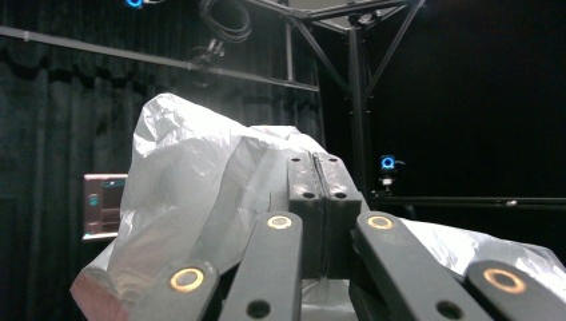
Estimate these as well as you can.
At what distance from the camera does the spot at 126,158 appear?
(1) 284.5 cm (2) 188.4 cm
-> (2) 188.4 cm
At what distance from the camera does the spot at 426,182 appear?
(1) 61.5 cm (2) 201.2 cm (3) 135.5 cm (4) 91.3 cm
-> (3) 135.5 cm
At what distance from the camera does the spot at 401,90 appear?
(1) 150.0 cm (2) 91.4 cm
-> (1) 150.0 cm
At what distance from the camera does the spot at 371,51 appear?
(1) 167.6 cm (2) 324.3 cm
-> (1) 167.6 cm
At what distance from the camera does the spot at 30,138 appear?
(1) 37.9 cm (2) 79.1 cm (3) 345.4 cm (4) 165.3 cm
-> (4) 165.3 cm
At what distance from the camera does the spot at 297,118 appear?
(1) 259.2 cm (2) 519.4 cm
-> (1) 259.2 cm
